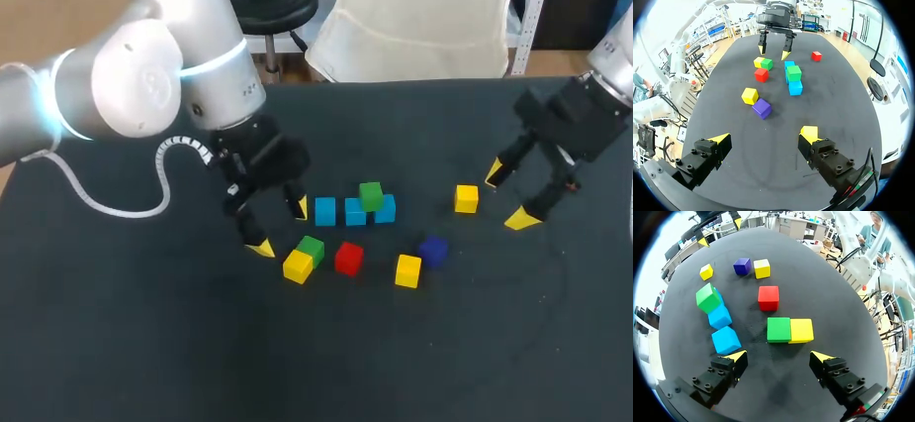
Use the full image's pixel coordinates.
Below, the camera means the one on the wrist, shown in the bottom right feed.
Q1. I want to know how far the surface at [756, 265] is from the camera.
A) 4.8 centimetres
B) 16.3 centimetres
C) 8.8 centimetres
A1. B)

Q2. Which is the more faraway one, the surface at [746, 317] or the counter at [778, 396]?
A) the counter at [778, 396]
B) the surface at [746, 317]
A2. B)

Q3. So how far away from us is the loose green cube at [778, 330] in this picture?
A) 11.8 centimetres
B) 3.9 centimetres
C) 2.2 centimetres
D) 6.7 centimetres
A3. A)

